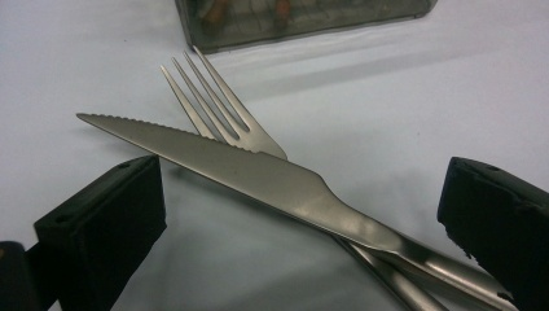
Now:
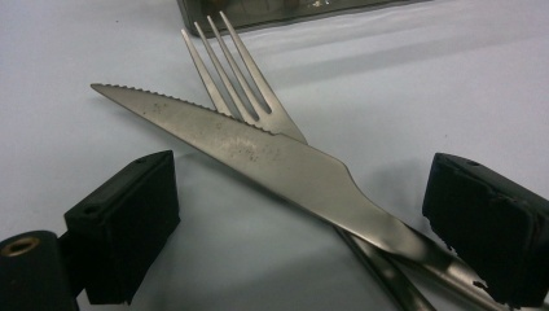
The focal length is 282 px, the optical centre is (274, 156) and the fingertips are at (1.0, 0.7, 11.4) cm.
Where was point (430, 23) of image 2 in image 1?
[401, 41]
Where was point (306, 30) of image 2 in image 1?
[293, 47]
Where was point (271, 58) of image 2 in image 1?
[264, 71]
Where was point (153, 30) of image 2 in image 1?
[158, 48]
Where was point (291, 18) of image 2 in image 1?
[281, 37]
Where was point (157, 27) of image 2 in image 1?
[161, 46]
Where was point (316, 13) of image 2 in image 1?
[302, 32]
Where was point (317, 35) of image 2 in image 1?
[304, 51]
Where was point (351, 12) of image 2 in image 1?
[332, 31]
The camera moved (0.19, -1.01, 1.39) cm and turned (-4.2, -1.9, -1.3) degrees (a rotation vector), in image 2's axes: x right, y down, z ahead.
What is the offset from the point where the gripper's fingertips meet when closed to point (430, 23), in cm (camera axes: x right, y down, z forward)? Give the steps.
Match in image 1: (401, 41)
Lens distortion: small
With the camera's turn undone = (401, 41) rotated by (4.2, 1.9, 1.3) degrees = (420, 17)
Parallax in x = 420 - 430 = -10 px
Pixels from centre = 420 - 274 = 146 px
Depth = (focal length · move right - pixels from centre · move ahead) / parallax = (282 · 0.19 - 146 · 1.39) / (-10) = (53.58 - 202.94) / (-10) = -149.36 / (-10) = 14.9 cm
Right of the camera = (x - centre x) · depth / focal length = (430 - 274) · 14.9 / 282 = 8.2 cm
Down from the camera = (y - centre y) · depth / focal length = (23 - 156) · 14.9 / 282 = -7.0 cm
From the fingertips = (right, down, depth) - fingertips = (8.2, -7.0, 14.9) - (1.0, 0.7, 11.4) = (7.2, -7.7, 3.5) cm
Between the fingers? no
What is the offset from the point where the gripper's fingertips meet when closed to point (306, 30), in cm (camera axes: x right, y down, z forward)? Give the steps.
Match in image 1: (293, 47)
Lens distortion: small
With the camera's turn undone = (293, 47) rotated by (4.2, 1.9, 1.3) degrees = (306, 23)
Parallax in y = 23 - 30 = -7 px, too small to triangulate
Depth ≈ 13.6 cm
Right of the camera = (x - centre x) · depth / focal length = (306 - 274) · 13.6 / 282 = 1.5 cm
Down from the camera = (y - centre y) · depth / focal length = (30 - 156) · 13.6 / 282 = -6.1 cm
From the fingertips = (right, down, depth) - fingertips = (1.5, -6.1, 13.6) - (1.0, 0.7, 11.4) = (0.5, -6.8, 2.2) cm
Between the fingers? no
